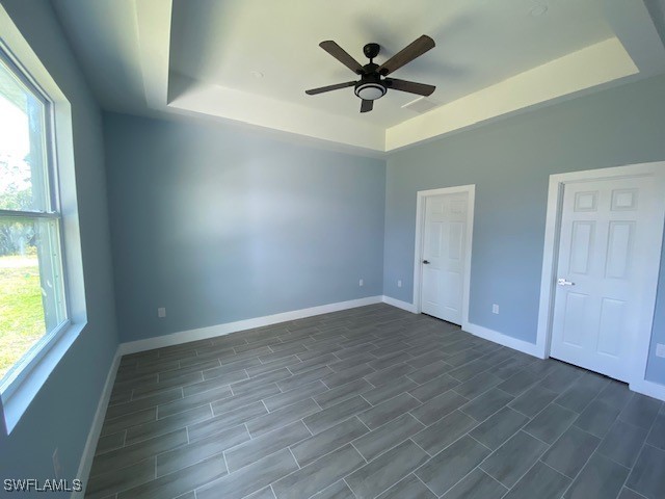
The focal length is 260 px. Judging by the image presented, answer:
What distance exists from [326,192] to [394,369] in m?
2.79

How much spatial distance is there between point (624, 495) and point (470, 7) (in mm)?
3236

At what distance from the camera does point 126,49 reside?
1901 mm

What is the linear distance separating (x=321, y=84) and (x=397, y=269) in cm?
320

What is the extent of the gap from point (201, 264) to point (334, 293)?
216 cm

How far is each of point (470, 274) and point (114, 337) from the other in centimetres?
436

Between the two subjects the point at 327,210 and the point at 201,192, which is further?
the point at 327,210

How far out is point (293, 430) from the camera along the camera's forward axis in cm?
192

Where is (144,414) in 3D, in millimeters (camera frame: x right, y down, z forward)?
(-1466, 1287, 2062)

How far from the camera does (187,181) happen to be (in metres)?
3.23

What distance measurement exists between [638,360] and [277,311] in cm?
397

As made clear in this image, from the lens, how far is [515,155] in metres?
3.16

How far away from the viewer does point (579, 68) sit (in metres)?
2.42

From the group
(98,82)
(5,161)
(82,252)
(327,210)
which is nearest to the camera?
(5,161)

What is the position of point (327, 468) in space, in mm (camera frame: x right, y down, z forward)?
(-29, 1344, 1621)

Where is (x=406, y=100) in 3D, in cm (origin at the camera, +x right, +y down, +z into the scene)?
(94, -188, 332)

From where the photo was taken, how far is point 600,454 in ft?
5.75

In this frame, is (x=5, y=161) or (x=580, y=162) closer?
(x=5, y=161)

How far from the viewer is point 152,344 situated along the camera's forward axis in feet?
10.3

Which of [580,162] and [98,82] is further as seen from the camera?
[580,162]

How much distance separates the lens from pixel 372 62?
231 cm

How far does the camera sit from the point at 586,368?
2762 millimetres

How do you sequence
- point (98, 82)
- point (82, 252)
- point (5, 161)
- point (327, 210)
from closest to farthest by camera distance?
point (5, 161) < point (82, 252) < point (98, 82) < point (327, 210)
